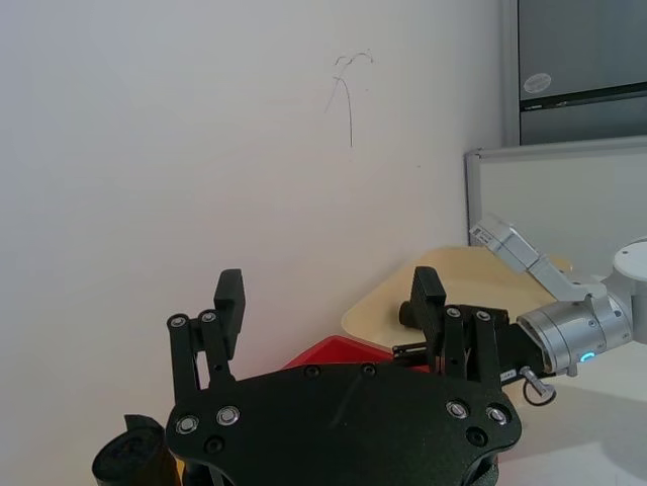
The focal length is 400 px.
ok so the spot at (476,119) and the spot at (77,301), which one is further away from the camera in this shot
In terms of distance to the camera, between the spot at (476,119) and the spot at (77,301) the larger belongs to the spot at (476,119).

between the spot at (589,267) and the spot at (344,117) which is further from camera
Between the spot at (589,267) and the spot at (344,117), the more distant from the lens is the spot at (589,267).

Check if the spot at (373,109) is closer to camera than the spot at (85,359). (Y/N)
N

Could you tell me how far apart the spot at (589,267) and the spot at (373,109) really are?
Straight-line distance, the spot at (589,267) to the spot at (373,109): 24.0in.

